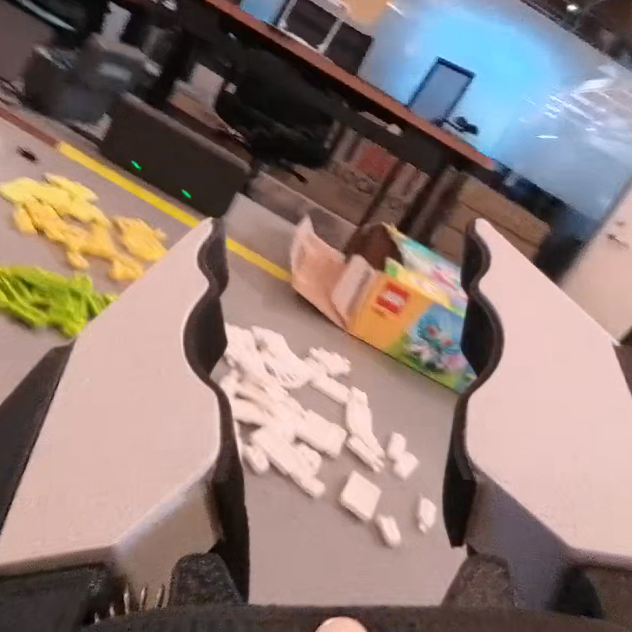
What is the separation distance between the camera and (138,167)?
0.50 metres

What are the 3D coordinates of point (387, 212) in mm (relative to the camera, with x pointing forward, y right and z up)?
(4031, 538, 787)

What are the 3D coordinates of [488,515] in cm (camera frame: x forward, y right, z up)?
(7.1, 2.2, -2.5)

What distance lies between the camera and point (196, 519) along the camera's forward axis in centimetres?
7.3

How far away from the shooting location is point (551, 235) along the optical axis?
3.88 meters

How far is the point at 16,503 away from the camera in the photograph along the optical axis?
0.07 m

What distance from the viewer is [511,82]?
3.53 meters

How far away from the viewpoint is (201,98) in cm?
369.2

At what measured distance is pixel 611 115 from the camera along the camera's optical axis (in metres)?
3.52

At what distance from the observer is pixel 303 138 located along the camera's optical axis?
2.29 m

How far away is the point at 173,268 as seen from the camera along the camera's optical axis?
113 mm

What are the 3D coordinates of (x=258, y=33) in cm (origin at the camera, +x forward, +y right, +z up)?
(155.9, -16.6, 83.0)
